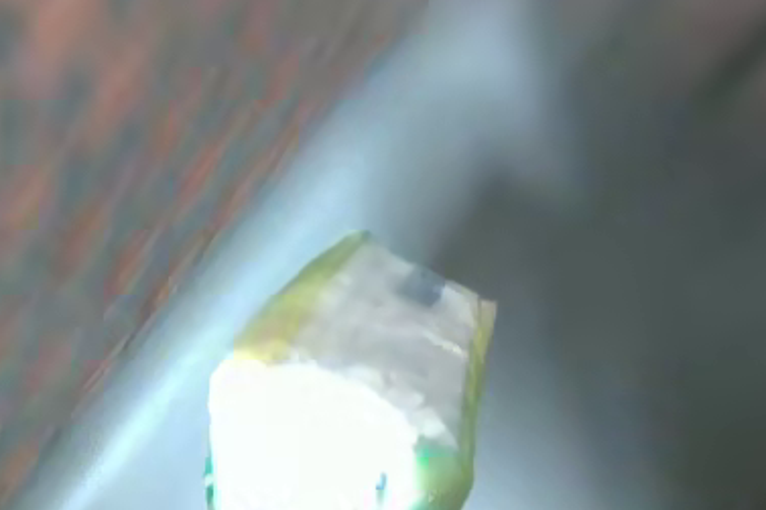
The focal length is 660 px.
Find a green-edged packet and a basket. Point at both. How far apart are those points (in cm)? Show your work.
Green-edged packet: at (350, 437), depth ≈ 6.1 cm
Basket: at (624, 417), depth ≈ 20.5 cm
Gap in the image plane ≈ 9.7 cm
Depth gap = 20.5 − 6.1 = 14.4 cm
Straight-line distance = √(gap in the image plane² + depth gap²) = √(9.7² + 14.4²) = 17.4 cm
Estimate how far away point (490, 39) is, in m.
0.229
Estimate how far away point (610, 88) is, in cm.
21.6
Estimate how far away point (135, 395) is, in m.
0.233
